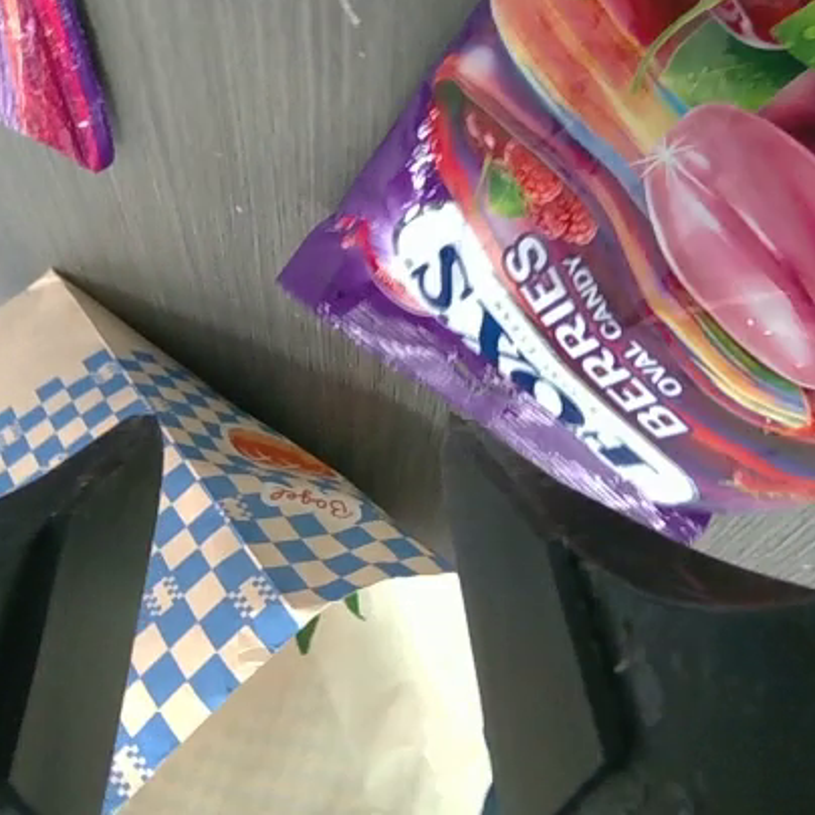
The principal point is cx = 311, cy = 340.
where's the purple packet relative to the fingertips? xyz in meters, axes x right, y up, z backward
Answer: 0.064, 0.037, 0.012
